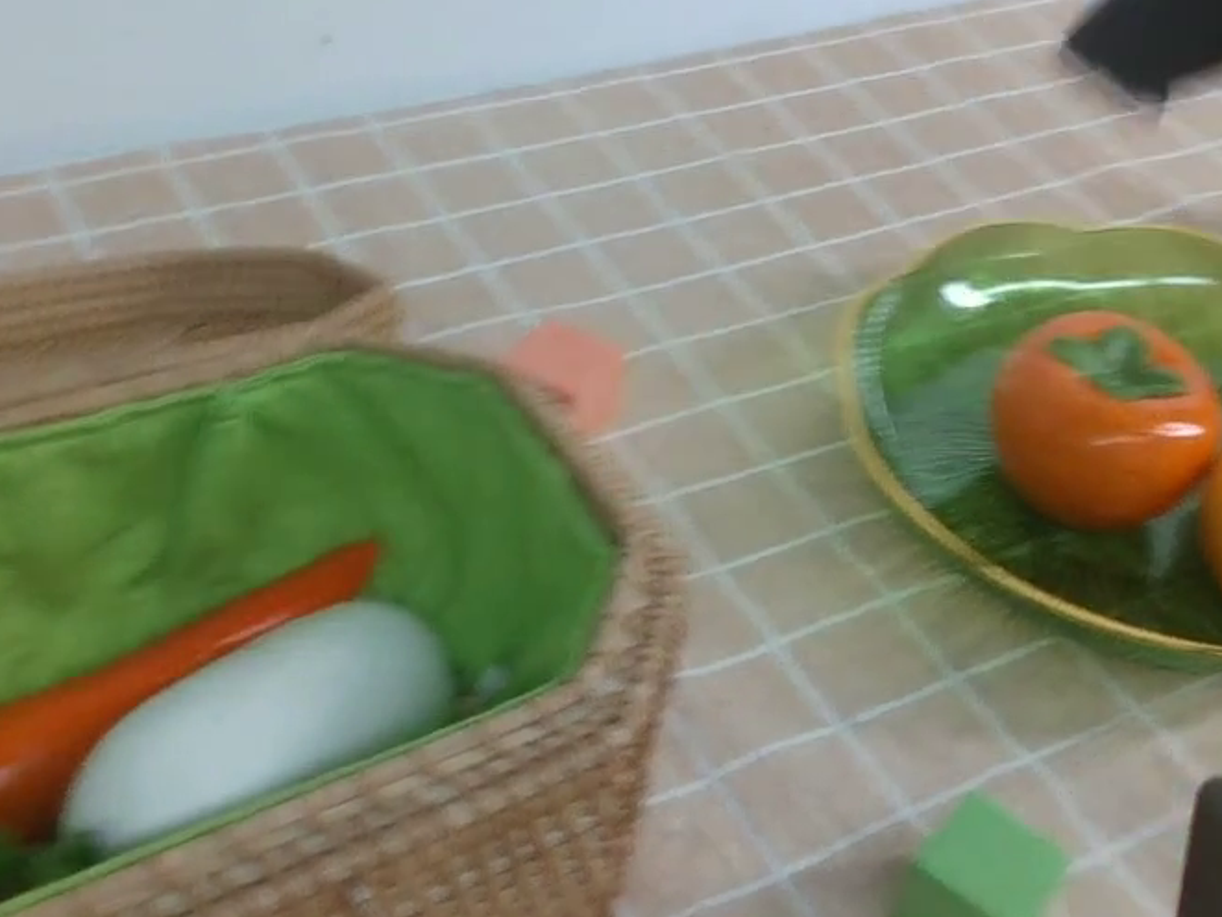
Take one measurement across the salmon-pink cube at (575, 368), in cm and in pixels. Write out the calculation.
Real span ≈ 4.4 cm
Edge pixels: (533, 329), (619, 408)
Span in the image = sqrt((619 - 533)^2 + (408 - 329)^2) = 117 px
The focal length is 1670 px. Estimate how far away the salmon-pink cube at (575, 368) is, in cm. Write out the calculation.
Distance from the camera = focal length * real span / span in the image = 1670 * 4.4 / 117 = 62.8 cm
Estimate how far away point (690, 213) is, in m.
0.812
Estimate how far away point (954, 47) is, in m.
0.998
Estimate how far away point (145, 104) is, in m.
0.775
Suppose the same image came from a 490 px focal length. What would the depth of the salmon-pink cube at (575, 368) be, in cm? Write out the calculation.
Distance from the camera = focal length * real span / span in the image = 490 * 4.4 / 117 = 18.4 cm
